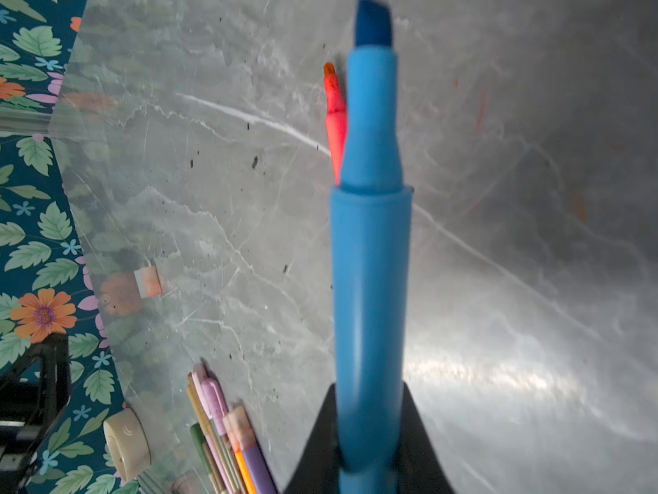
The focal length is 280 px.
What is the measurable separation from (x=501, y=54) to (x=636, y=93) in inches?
1.83

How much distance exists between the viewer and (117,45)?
0.34 metres

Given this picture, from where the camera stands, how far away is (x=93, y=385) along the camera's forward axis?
71.8 cm

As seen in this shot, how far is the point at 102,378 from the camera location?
2.386 ft

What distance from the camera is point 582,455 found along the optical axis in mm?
106

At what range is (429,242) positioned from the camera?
134 mm

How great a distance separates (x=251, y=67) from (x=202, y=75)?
2.58 inches

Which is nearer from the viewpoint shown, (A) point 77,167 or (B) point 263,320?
(B) point 263,320

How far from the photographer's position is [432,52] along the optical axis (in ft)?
0.38

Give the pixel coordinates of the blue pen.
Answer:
(369, 278)

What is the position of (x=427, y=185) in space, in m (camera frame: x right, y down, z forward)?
(0.049, -0.028, 0.129)

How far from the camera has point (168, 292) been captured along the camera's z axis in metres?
0.39

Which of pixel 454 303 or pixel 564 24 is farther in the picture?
pixel 454 303

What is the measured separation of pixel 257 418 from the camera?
29.1 cm

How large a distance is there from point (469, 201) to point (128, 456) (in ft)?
2.50

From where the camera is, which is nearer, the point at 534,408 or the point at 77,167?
the point at 534,408

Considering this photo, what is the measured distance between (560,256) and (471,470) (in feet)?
0.39

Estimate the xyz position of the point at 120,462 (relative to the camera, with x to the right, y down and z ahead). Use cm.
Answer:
(-43.5, 42.7, 66.9)
